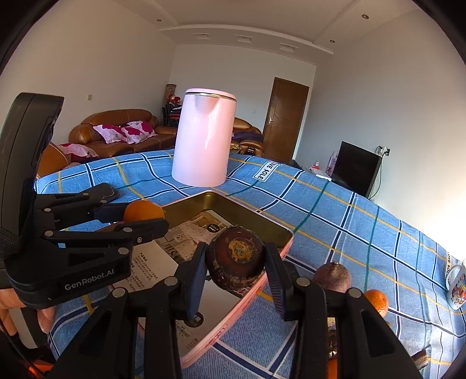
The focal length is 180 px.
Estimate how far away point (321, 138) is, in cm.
281.5
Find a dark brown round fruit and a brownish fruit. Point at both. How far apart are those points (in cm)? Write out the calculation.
Dark brown round fruit: pixel (235, 261), depth ~ 9.9 cm
Brownish fruit: pixel (332, 275), depth ~ 16.6 cm
Offset in the image plane ~ 11.9 cm
Depth offset = 16.6 - 9.9 = 6.7 cm
Distance = sqrt(offset in the image plane**2 + depth offset**2) = sqrt(11.9**2 + 6.7**2) = 13.7 cm
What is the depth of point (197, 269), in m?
0.086
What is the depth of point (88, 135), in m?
1.550
